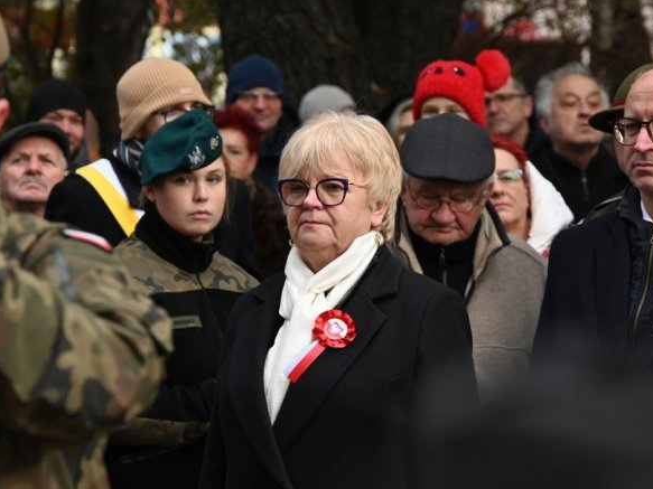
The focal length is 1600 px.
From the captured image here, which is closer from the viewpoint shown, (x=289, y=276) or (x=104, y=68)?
(x=289, y=276)

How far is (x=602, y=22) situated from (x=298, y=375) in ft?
38.4

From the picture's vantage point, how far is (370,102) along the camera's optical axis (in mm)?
9971

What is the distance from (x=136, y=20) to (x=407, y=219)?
319 inches

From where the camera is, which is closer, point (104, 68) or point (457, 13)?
point (457, 13)

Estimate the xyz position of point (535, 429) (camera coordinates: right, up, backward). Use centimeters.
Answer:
(23, -21, -178)

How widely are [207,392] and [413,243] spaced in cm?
116

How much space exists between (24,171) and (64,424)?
14.6 feet

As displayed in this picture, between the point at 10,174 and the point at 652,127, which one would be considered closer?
the point at 652,127

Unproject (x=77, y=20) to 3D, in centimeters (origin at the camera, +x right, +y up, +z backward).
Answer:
(-213, 192, -1367)

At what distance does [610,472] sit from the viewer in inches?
68.4

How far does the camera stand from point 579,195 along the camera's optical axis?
28.4ft

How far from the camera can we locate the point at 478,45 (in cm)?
1587

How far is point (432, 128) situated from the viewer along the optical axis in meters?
5.90

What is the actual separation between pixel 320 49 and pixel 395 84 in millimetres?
1146

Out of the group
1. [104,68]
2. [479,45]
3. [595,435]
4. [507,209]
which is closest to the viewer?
[595,435]

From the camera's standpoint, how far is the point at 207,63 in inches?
588

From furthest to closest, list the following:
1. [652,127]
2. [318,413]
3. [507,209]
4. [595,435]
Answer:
[507,209]
[652,127]
[318,413]
[595,435]

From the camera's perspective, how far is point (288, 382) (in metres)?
4.46

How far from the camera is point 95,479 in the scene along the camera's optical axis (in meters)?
2.89

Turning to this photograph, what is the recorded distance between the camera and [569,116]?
8.88 meters

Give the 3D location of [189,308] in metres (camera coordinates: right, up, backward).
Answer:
(-0.44, -0.20, -5.12)

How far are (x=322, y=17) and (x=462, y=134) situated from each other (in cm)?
415
